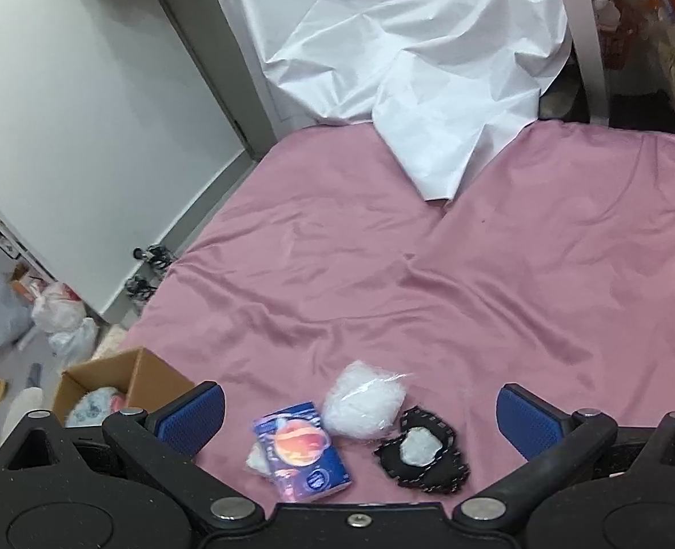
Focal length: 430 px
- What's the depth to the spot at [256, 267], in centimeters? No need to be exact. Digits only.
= 51
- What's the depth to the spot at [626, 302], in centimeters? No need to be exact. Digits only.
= 28
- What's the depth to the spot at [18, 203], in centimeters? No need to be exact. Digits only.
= 107
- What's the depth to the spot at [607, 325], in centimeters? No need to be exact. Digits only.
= 28
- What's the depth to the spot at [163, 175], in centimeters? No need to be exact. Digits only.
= 148
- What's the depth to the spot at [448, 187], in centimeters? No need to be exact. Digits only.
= 43
